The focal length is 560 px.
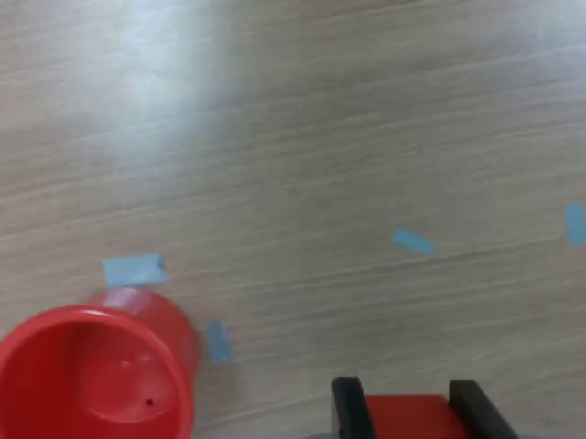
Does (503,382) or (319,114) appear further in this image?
(503,382)

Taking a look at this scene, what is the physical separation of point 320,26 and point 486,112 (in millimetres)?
103

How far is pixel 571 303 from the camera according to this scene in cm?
32.8

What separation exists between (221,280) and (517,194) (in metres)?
0.18

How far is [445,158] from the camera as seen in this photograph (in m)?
0.32

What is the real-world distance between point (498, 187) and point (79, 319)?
23.0 centimetres

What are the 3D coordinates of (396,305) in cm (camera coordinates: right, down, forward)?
(6.0, 4.9, 32.6)

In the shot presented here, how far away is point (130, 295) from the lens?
306 millimetres

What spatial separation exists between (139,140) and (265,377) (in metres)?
0.15

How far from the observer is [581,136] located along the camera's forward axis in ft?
1.03

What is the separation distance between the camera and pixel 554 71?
31.0 centimetres

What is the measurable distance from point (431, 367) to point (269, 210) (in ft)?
0.44

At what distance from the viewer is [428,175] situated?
0.32 m

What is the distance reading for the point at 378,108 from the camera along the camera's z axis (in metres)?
0.31

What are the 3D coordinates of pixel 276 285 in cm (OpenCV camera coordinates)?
(-0.9, 3.7, 32.4)

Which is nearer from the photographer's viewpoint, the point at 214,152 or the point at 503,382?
the point at 214,152

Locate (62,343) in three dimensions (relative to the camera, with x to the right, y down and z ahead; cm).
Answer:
(-12.4, 6.6, 30.5)

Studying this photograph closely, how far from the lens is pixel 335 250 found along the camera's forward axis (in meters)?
0.32

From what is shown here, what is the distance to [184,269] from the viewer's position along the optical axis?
321 mm

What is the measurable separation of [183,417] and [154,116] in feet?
0.52
